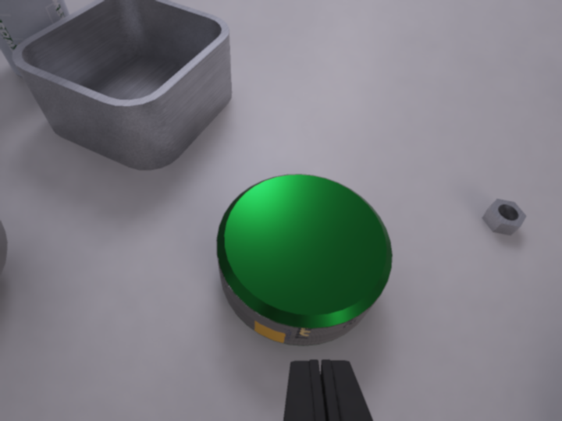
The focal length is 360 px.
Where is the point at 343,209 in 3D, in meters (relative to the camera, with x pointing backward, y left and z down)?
(-0.183, -0.031, -0.001)

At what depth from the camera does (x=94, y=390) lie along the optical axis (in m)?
0.159

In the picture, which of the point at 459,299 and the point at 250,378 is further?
the point at 459,299

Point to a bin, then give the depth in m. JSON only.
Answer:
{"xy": [130, 68], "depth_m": 0.289}

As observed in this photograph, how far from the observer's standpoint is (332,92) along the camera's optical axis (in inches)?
11.65

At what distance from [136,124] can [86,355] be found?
121 millimetres

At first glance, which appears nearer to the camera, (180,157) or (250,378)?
(250,378)

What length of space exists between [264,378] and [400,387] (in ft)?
0.207

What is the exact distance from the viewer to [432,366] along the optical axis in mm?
176

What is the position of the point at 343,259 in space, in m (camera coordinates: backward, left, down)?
(-0.167, -0.028, 0.022)

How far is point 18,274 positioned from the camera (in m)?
0.188

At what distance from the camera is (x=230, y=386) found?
0.164 meters

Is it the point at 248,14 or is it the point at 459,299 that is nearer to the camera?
the point at 459,299

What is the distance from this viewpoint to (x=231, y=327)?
180 millimetres

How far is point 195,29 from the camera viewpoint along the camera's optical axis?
0.263 m

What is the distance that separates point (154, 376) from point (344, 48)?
0.305 metres

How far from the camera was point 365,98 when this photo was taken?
0.294m

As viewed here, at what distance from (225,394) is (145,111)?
5.89 inches

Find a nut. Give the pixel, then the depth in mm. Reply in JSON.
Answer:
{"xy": [506, 212], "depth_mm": 230}

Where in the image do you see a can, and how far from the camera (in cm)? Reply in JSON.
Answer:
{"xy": [302, 258], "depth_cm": 16.6}
